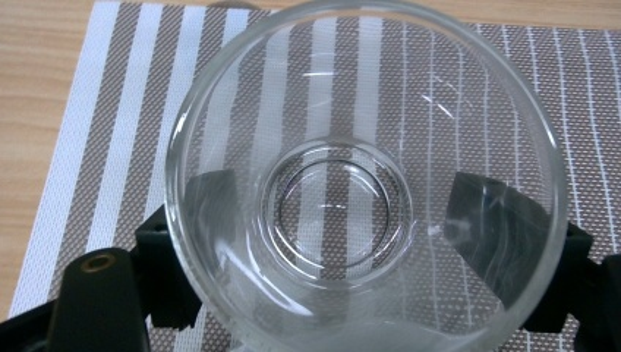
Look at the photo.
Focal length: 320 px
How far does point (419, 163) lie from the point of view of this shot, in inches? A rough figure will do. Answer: ~5 in.
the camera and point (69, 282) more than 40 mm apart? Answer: Yep.
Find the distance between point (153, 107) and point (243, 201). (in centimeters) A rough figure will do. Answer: ~8 cm.
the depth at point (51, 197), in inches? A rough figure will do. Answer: ~6 in.
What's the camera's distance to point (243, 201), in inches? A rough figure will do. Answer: ~4 in.
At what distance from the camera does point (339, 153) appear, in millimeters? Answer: ~136 mm.
